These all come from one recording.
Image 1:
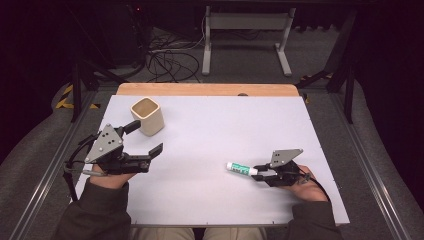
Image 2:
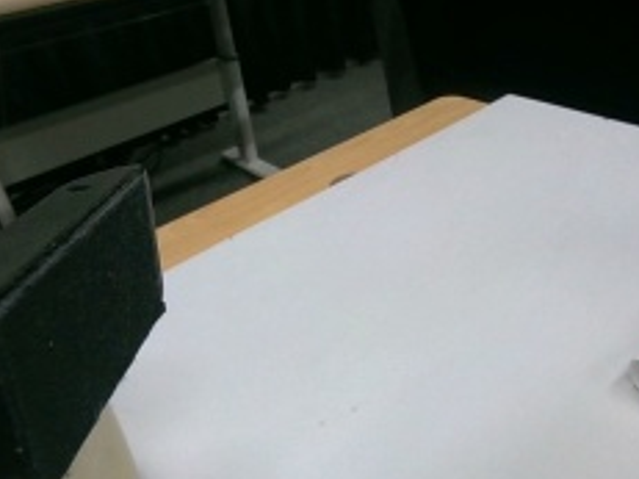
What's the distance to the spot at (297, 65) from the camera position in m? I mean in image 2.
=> 2.57 metres
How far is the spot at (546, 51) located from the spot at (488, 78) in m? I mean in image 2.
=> 0.22 metres
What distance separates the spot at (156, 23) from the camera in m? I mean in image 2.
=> 2.12 metres
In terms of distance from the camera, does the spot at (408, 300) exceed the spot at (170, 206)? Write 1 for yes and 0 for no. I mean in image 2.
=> 0
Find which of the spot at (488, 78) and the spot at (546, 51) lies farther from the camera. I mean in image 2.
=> the spot at (488, 78)
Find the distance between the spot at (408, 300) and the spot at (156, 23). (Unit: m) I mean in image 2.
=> 1.97 metres
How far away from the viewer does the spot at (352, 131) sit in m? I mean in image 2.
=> 2.22 metres
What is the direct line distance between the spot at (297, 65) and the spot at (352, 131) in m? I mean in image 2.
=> 0.54 metres
